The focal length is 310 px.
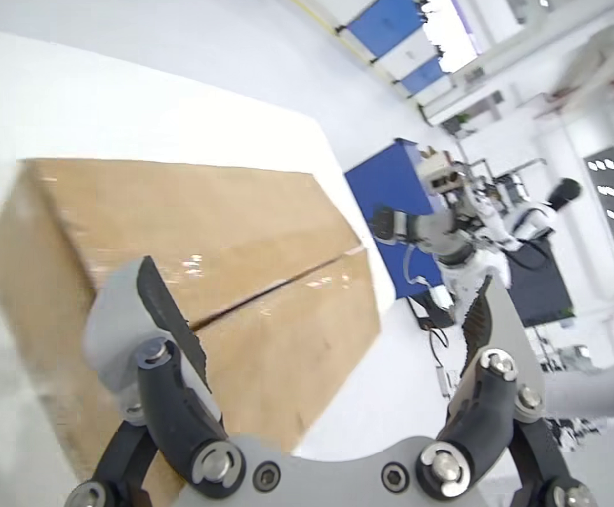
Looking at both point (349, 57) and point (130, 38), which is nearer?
point (130, 38)

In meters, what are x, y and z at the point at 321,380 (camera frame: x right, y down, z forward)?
(0.013, 0.114, 0.270)

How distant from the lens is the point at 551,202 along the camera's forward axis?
2195mm

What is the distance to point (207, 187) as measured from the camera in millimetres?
254

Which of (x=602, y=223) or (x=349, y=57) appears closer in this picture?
(x=349, y=57)

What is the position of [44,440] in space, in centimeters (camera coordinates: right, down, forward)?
(-21.1, 14.9, 23.6)

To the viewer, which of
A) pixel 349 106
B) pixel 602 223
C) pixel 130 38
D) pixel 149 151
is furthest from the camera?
pixel 602 223

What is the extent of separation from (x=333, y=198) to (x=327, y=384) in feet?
1.94

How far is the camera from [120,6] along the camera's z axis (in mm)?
1441

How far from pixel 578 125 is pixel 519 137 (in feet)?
3.77

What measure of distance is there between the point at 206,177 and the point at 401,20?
5.39 meters

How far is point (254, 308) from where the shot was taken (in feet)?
0.73

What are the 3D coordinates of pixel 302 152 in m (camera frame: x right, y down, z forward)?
(-0.010, -0.251, 0.769)

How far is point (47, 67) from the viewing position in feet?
1.17

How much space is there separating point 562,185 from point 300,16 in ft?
10.48

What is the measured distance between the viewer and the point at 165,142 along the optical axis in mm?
458

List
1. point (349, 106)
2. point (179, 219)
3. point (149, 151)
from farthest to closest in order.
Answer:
point (349, 106) > point (149, 151) > point (179, 219)

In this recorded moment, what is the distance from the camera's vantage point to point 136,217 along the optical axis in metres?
0.19

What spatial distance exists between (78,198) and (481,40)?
7.34 meters

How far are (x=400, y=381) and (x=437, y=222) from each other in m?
2.09

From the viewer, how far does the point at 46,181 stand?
0.542 ft

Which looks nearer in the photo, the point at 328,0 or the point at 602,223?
the point at 328,0

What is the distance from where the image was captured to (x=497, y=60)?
5323 mm
